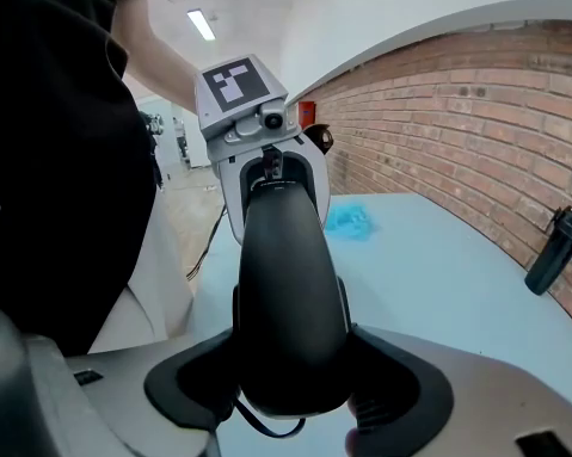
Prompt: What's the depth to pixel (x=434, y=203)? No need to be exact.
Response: About 58 centimeters.

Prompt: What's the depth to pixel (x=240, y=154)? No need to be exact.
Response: About 18 centimeters.

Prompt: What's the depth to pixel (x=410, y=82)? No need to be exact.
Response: About 58 centimeters.

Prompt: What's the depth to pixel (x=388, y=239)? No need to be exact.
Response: About 40 centimeters.

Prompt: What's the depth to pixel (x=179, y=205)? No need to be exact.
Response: About 232 centimeters.

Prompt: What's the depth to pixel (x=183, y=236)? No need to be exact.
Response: About 171 centimeters.

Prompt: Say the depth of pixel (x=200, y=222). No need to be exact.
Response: About 193 centimeters.

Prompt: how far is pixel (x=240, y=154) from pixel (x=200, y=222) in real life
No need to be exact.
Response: About 197 centimeters.

